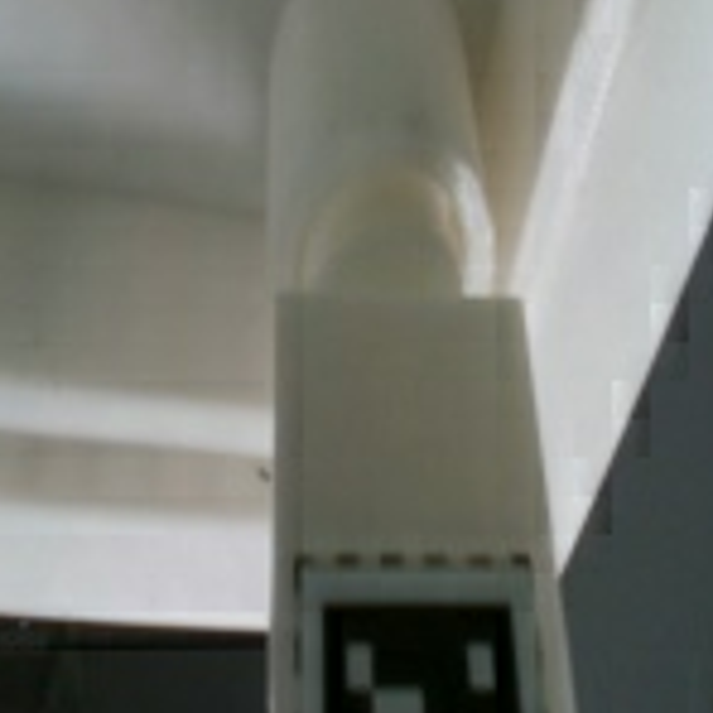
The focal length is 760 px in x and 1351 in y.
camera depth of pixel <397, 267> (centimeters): 9.9
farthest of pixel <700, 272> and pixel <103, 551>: pixel <700, 272>
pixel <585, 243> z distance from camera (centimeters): 11.4
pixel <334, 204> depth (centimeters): 10.2
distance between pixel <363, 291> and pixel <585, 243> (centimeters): 3.7
